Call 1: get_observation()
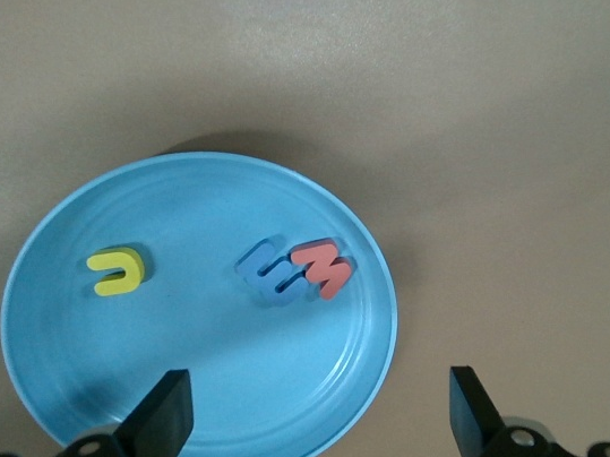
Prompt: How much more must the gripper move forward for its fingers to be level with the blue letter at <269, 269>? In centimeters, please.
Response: Around 8.1 centimeters.

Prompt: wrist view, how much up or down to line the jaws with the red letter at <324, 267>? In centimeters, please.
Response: 2.1 centimeters up.

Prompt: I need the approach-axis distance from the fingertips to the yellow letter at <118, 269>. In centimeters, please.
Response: Around 7.0 centimeters.

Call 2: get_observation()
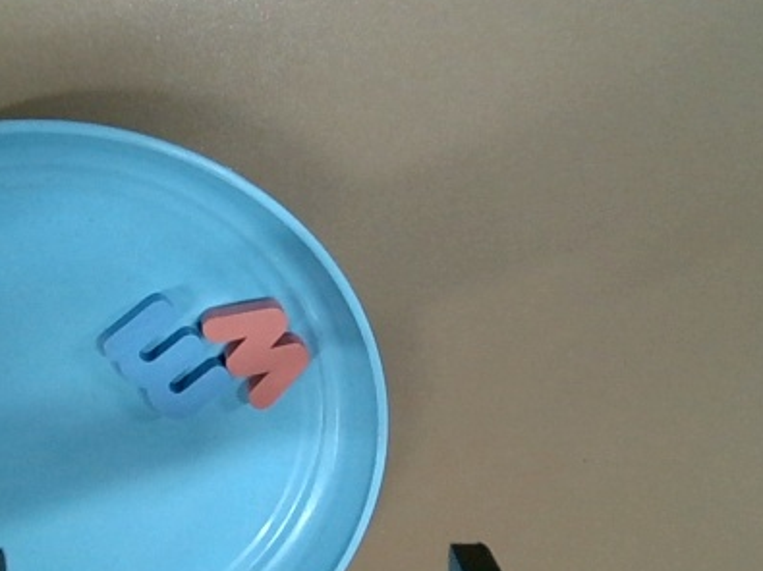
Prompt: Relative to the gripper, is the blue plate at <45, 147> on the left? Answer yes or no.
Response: Yes.

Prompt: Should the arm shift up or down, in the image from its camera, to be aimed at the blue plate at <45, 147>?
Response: Up.

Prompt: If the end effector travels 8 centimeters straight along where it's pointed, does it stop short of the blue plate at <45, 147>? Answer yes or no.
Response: No.

